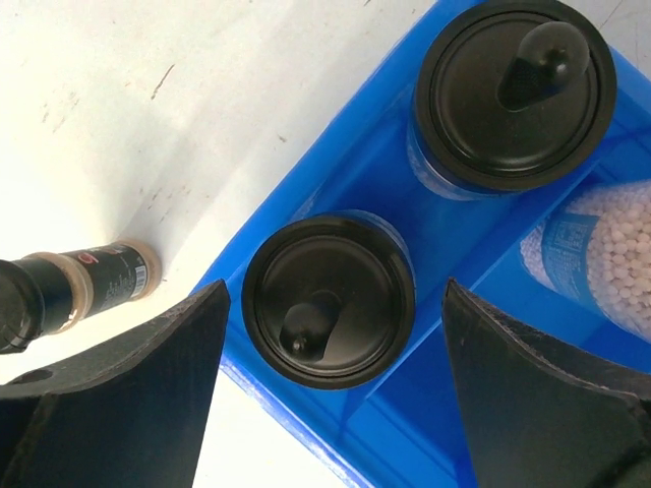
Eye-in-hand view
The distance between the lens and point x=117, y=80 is 276mm.
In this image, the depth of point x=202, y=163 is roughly 273mm.
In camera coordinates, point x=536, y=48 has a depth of 99mm.
